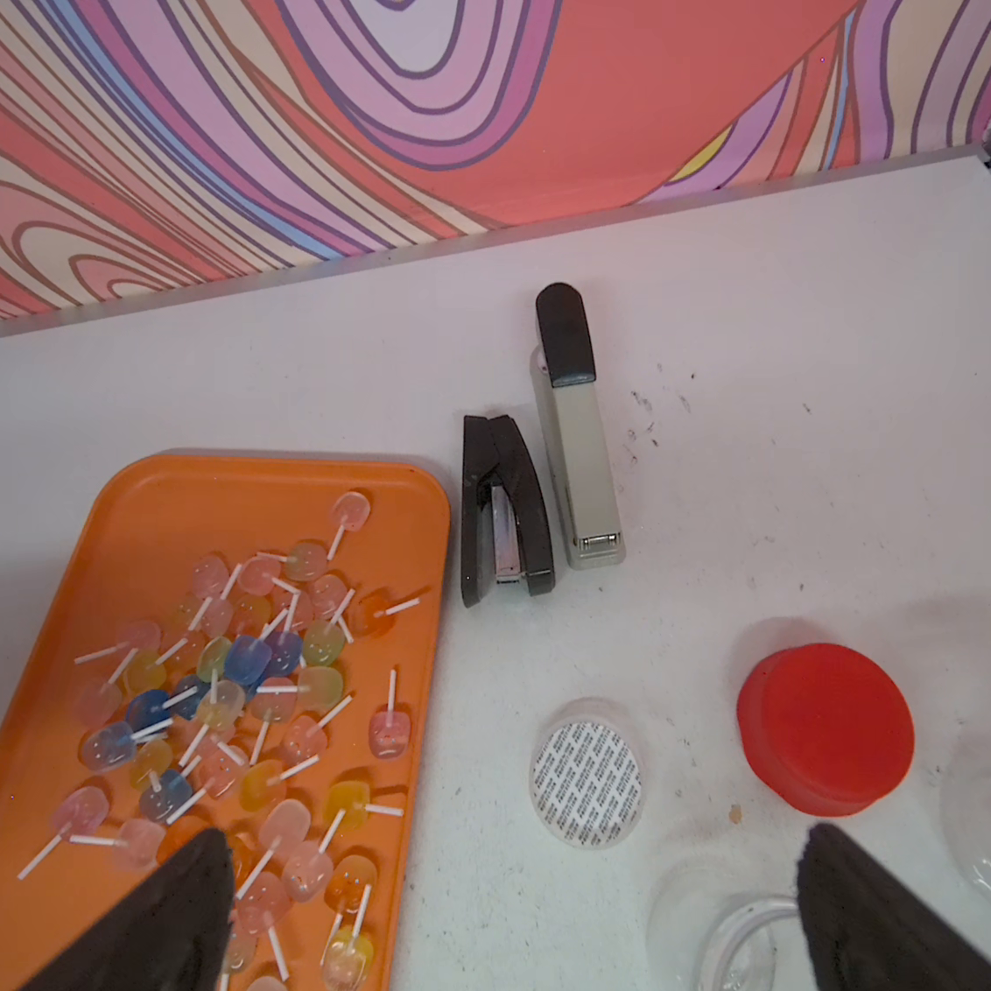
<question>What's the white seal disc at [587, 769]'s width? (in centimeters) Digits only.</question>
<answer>5.3</answer>
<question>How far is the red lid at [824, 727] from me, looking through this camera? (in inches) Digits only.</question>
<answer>10.3</answer>
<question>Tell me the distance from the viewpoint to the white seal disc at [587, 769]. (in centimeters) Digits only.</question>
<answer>28.8</answer>
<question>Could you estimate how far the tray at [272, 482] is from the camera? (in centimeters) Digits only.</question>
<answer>36.8</answer>
